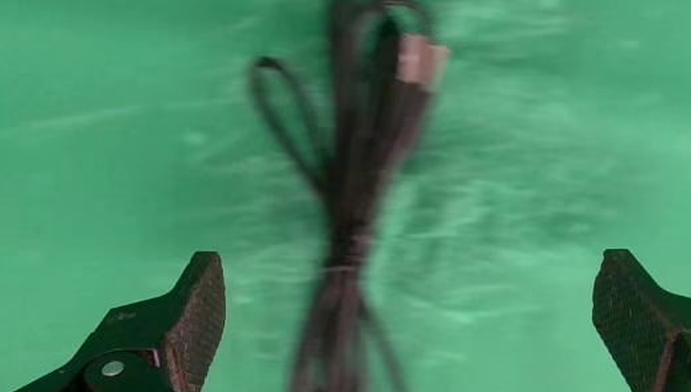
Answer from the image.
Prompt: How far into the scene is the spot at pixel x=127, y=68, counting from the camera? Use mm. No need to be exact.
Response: 166

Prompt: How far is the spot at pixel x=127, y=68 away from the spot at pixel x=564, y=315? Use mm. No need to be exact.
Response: 156

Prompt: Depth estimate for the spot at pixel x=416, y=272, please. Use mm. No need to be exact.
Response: 184

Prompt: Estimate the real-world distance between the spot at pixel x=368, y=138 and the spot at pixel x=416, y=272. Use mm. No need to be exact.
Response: 45

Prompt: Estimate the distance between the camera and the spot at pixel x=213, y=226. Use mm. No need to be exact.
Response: 176

